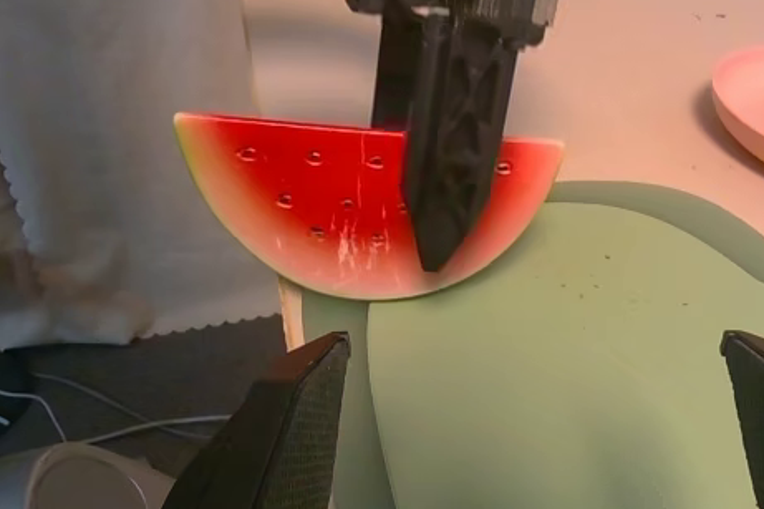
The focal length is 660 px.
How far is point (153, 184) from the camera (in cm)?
109.2
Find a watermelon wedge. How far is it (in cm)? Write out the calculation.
Position in the image: (309, 193)
Edge pixels: (356, 297), (369, 130)
Size in pixels = √((369 - 356)² + (297 - 130)²) = 168 px
True size ≈ 6.4 cm
Depth = focal length · true size / size in pixels = 660 · 6.4 / 168 = 25.1 cm
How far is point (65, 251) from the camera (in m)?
1.113
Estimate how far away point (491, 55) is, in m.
0.209
